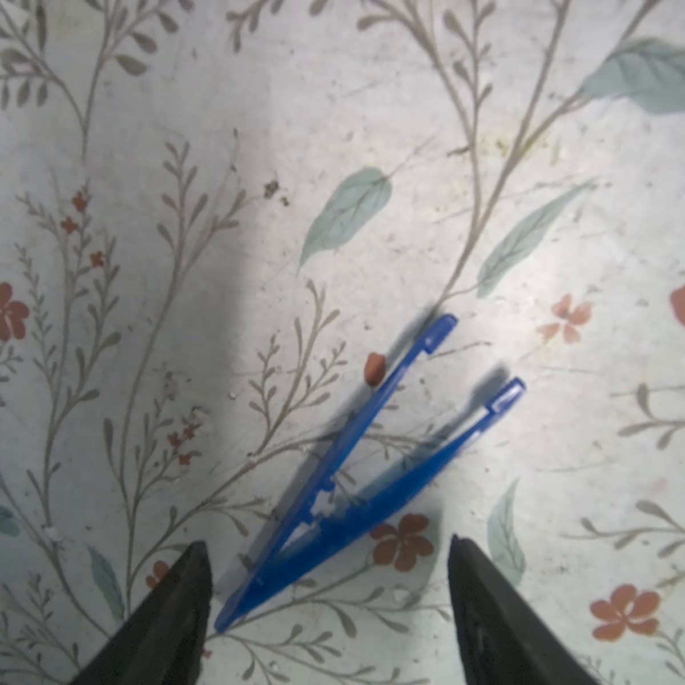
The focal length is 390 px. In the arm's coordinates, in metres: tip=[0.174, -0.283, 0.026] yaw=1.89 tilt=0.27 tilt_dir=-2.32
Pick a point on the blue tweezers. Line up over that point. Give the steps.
Blue tweezers: at (281, 564)
Going straight down, the gripper lands at: (331, 535)
Offset right in the picture ≈ -0.015 m
Offset up in the picture ≈ -0.012 m
Picture right, in the arm's axes = (cos(yaw), sin(yaw)) = (cos(1.89), sin(1.89)) = (-0.314, 0.949)
Picture up, in the arm's axes = (-sin(yaw), cos(yaw)) = (-0.949, -0.314)
Move = offset right · picture right + offset up · picture up = -0.015 · (-0.314, 0.949) + (-0.012) · (-0.949, -0.314) = (0.016, -0.010) m
New position = tip + move = (0.174, -0.283) + (0.016, -0.010) = (0.190, -0.293) m
Distance to move = √(0.016² + (-0.010)²) = 0.019 m
Lined up before moving (within 0.02 m)? 0.019 < 0.02, so yes
